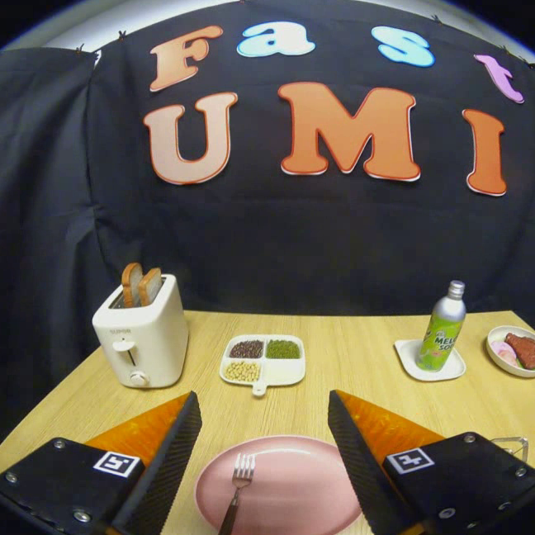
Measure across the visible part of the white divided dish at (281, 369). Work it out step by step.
Real span: about 16.2 cm
Edge pixels: (220, 365), (305, 365)
Span in pixels = 305 - 220 = 85 px
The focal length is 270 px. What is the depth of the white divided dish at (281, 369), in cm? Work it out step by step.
Depth = focal length * real span / span in pixels = 270 * 16.2 / 85 = 51.5 cm
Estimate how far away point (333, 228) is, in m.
0.66
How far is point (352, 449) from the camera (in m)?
0.09
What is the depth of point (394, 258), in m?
0.66
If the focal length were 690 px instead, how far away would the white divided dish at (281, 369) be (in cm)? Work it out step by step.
Depth = focal length * real span / span in pixels = 690 * 16.2 / 85 = 131.5 cm
